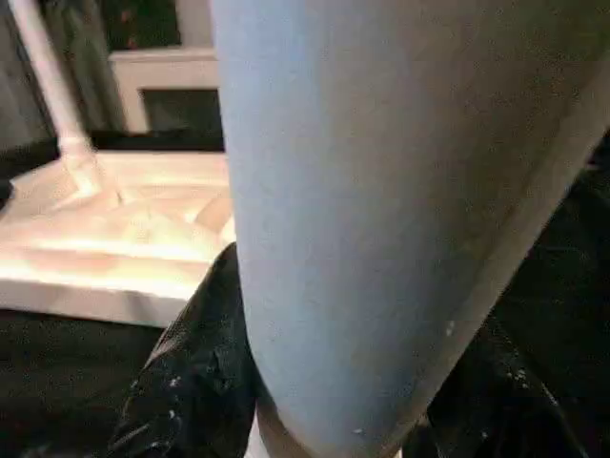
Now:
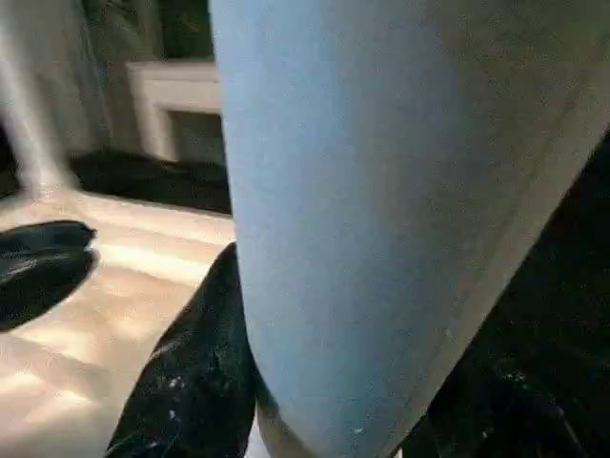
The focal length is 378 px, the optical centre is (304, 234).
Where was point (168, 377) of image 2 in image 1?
on the gripper
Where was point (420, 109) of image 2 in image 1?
out of view
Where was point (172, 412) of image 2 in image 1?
on the gripper
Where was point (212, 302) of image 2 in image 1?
on the gripper
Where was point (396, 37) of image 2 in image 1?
out of view
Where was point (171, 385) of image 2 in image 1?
on the gripper
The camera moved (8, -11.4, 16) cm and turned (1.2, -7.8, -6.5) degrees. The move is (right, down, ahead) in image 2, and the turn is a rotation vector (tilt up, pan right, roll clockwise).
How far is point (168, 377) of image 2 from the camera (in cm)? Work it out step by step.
Match in image 1: it moves with the camera, so can't triangulate
Depth by eye: about 6.1 cm
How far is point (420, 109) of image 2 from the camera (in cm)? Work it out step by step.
Match in image 1: out of view, so can't triangulate
Depth by eye: about 3.9 cm
